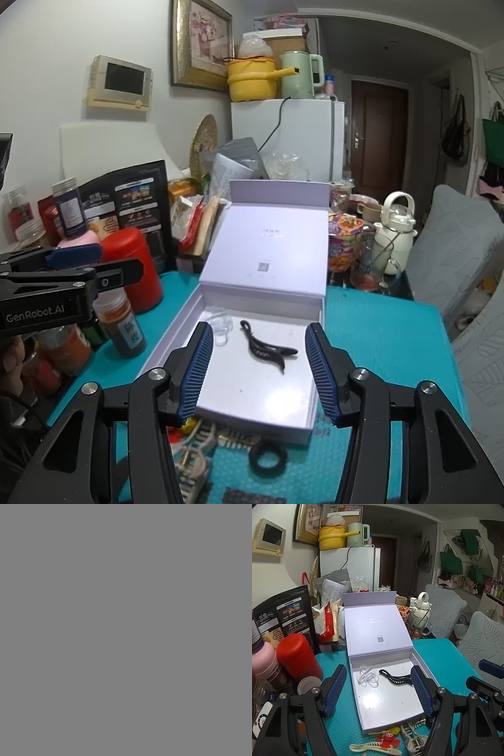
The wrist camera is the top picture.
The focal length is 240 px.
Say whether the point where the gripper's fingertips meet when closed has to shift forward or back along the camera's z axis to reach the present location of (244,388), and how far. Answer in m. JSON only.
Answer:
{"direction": "forward", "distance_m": 0.163}

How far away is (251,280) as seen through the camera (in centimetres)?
40.6

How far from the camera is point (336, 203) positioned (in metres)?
0.784

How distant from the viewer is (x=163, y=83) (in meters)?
0.639

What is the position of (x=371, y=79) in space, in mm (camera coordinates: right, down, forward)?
(1706, -2577, 2506)

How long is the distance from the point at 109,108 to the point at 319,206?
2.006ft

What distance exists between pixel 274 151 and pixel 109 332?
0.951m

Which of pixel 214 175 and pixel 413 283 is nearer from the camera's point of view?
pixel 214 175

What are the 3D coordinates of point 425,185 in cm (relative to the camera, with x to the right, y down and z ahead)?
(224.7, -90.3, 242.2)

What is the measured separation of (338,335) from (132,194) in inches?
18.88

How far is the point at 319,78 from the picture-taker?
2.747ft

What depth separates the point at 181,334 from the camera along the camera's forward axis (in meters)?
0.357

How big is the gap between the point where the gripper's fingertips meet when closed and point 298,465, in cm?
21.5

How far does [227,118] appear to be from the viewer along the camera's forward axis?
109.1 cm

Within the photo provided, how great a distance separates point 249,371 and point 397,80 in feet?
13.083

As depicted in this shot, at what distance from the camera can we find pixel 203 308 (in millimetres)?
431

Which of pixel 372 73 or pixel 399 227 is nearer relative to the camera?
pixel 399 227

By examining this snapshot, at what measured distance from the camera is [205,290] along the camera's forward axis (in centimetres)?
42.6

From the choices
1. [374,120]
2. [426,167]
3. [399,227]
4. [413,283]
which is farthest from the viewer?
[374,120]

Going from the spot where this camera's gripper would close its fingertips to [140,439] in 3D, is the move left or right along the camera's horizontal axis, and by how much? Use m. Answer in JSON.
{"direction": "left", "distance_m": 0.038}

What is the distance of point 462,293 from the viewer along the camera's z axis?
0.451 meters

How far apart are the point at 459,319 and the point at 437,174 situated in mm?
2543

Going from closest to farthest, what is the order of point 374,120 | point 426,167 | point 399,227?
1. point 399,227
2. point 426,167
3. point 374,120

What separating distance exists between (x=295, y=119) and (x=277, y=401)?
1000 millimetres

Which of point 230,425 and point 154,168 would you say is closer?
point 230,425

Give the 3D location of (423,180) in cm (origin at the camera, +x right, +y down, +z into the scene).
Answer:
(225.9, -98.5, 246.3)

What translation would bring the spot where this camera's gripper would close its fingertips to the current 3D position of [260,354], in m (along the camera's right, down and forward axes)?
(0.008, 0.112, 0.211)
